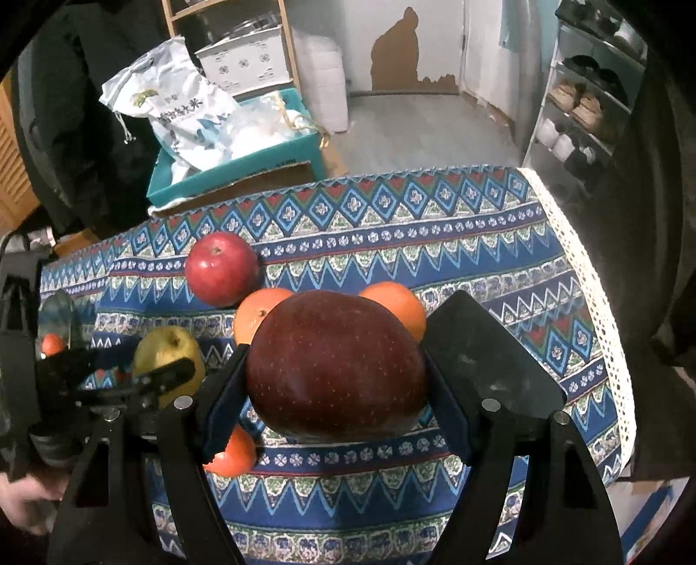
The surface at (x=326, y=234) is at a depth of 0.282 meters.
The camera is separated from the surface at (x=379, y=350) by 0.087 meters.
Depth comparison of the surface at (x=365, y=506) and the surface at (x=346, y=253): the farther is the surface at (x=346, y=253).
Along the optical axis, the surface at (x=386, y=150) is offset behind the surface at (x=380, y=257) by 0.691 meters.
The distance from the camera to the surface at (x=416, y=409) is 0.090 meters.
